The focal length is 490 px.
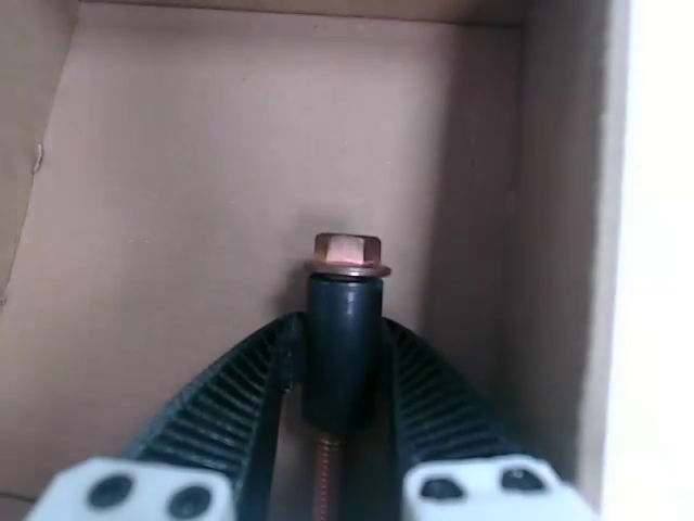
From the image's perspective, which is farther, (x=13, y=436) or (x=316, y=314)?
(x=13, y=436)

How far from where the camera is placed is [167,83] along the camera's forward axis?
17.8cm

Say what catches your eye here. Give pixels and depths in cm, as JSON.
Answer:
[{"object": "shallow brown cardboard box", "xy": [164, 163], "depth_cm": 17.3}]

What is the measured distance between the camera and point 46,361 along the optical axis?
0.536 ft

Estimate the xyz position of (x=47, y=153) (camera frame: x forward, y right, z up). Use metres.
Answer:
(0.178, -0.112, 0.039)

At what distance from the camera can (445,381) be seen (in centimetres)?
10.6

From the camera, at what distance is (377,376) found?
0.13m

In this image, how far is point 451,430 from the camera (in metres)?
0.09

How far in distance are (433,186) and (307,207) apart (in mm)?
43

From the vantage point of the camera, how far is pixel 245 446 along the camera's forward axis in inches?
3.50

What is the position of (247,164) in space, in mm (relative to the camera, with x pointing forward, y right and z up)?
(170, -38, 33)

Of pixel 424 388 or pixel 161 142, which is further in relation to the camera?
pixel 161 142

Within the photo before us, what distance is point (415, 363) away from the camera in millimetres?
114

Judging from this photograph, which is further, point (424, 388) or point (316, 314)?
point (316, 314)

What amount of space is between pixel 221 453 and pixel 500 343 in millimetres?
100

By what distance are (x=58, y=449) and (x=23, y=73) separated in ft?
0.42

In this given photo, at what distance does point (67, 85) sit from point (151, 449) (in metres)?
0.15

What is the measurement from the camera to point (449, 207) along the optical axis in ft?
0.54
